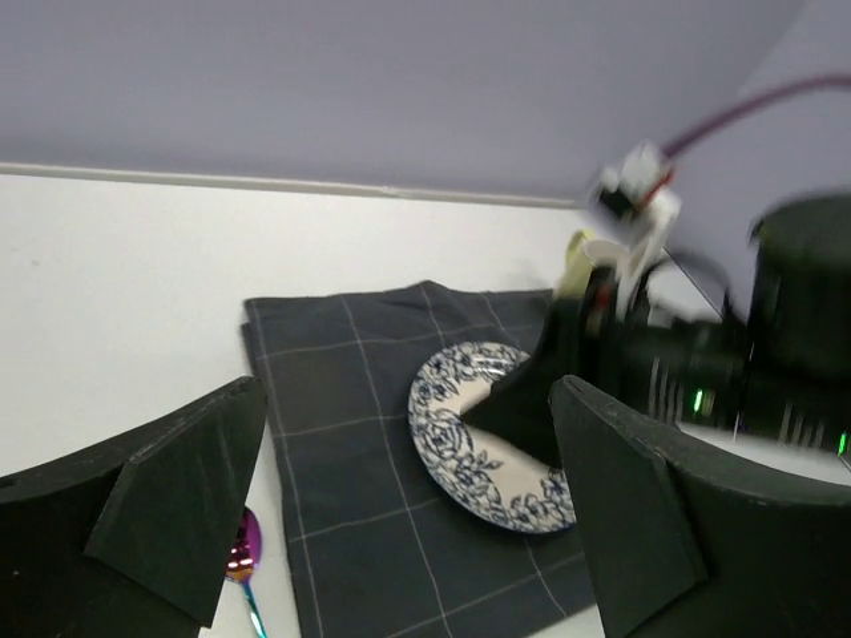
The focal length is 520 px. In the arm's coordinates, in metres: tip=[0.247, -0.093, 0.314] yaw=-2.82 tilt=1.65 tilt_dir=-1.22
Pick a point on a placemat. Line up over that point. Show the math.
Placemat: at (388, 557)
Going straight down, the gripper lands at: (287, 635)
Offset right in the image ≈ 0.071 m
Offset up in the image ≈ 0.063 m
Image right, in the arm's axes = (cos(yaw), sin(yaw)) = (cos(-2.82), sin(-2.82)) = (-0.949, -0.316)
Image up, in the arm's axes = (-sin(yaw), cos(yaw)) = (0.316, -0.949)
Move = offset right · image right + offset up · image up = 0.071 · (-0.949, -0.316) + 0.063 · (0.316, -0.949) = (-0.047, -0.082) m
New position = tip + move = (0.247, -0.093) + (-0.047, -0.082) = (0.200, -0.175) m
Distance to move = √((-0.047)² + (-0.082)²) = 0.095 m
Lined up to begin with (within 0.02 m)? 0.095 ≥ 0.02, so no
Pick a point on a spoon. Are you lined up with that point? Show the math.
Spoon: at (243, 561)
Going straight down, the gripper lands at: (287, 635)
Offset right in the image ≈ -0.040 m
Offset up in the image ≈ 0.045 m
Image right, in the arm's axes = (cos(yaw), sin(yaw)) = (cos(-2.82), sin(-2.82)) = (-0.949, -0.316)
Image up, in the arm's axes = (-sin(yaw), cos(yaw)) = (0.316, -0.949)
Move = offset right · image right + offset up · image up = -0.040 · (-0.949, -0.316) + 0.045 · (0.316, -0.949) = (0.052, -0.030) m
New position = tip + move = (0.247, -0.093) + (0.052, -0.030) = (0.299, -0.123) m
Distance to move = √(0.052² + (-0.030)²) = 0.060 m
Lined up (within 0.02 m)? 0.060 ≥ 0.02, so no
